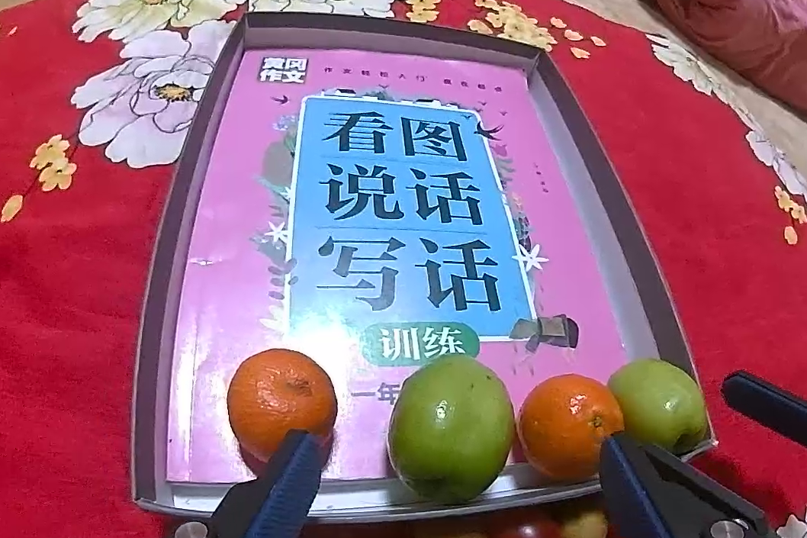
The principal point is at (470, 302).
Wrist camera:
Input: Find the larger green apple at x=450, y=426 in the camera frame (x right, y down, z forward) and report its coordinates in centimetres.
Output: -0.5, 3.6, 14.7
